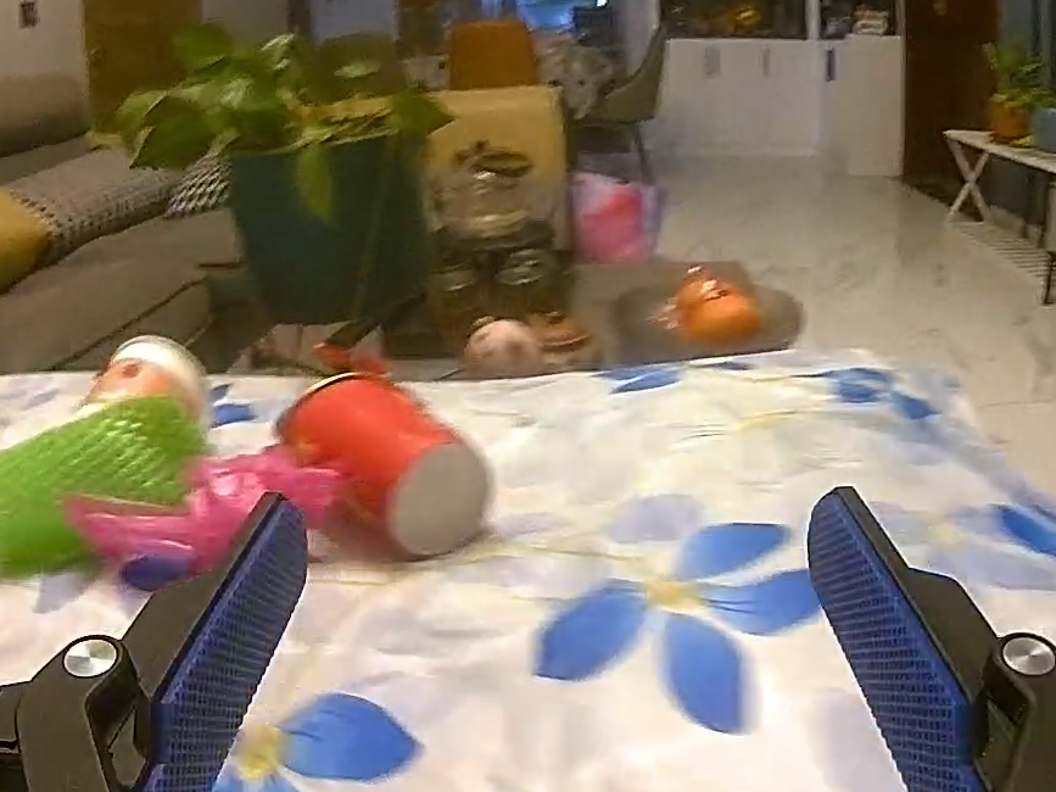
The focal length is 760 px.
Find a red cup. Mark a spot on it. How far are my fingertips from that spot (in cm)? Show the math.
Where the fingertips would meet: pixel (561, 524), depth ≈ 12.9 cm
Red cup: pixel (412, 474), depth ≈ 29.1 cm
Ahead = object depth - fingertip depth = 29.1 - 12.9 = 16.2 cm
Right of the fingertips ≈ -5.8 cm
Down from the fingertips ≈ 2.6 cm
Total distance = √(ahead² + right² + down²) = √(16.2² + (-5.8)² + 2.6²) = 17.4 cm
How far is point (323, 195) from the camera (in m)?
0.498
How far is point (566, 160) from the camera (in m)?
2.137
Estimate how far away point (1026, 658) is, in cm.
6.5
